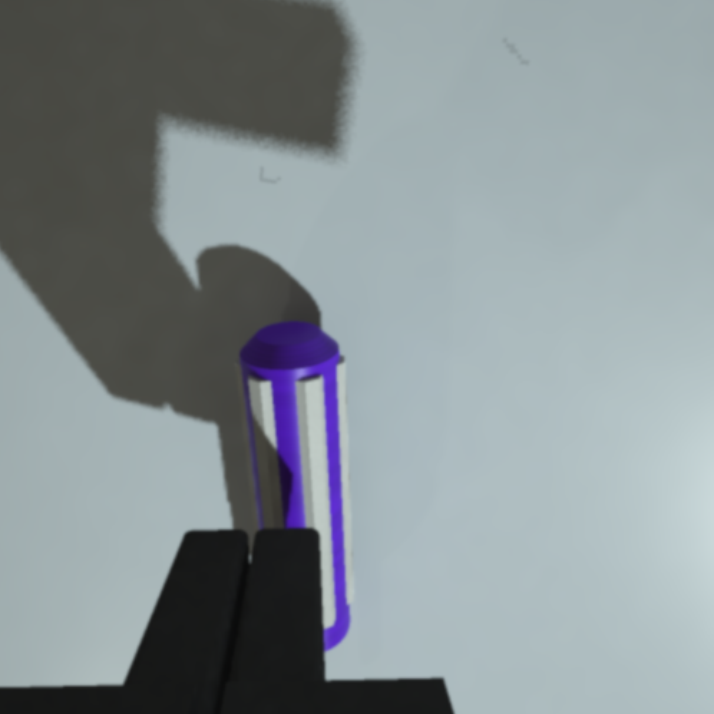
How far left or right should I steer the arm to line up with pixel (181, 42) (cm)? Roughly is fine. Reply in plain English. Should be 1cm to the left.
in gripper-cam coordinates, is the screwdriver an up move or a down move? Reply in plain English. Should be up.
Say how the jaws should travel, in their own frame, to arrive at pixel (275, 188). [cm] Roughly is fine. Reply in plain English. 0cm to the right, 6cm up and 2cm forward to reach pixel (275, 188).
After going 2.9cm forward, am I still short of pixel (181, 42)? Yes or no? No
